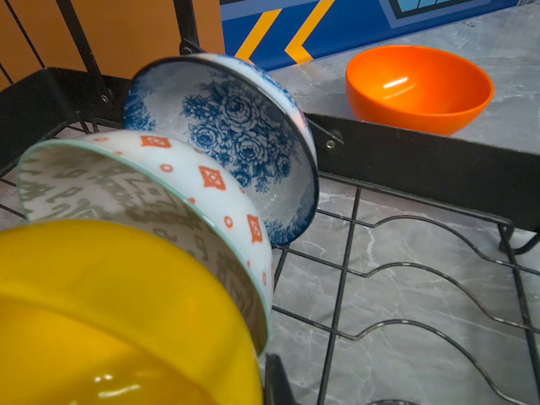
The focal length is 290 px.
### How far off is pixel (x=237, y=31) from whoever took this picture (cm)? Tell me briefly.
Roughly 36.5 centimetres.

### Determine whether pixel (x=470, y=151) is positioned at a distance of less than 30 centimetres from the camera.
Yes.

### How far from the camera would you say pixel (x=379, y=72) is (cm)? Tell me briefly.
About 27.9 centimetres from the camera.

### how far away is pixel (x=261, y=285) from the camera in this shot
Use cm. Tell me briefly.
Somewhere near 9.3 centimetres.

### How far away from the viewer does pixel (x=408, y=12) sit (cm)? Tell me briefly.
Depth: 46.6 centimetres.

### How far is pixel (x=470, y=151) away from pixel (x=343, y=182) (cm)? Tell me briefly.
Straight line: 7.7 centimetres.

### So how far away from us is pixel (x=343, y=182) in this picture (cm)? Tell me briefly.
21.5 centimetres.

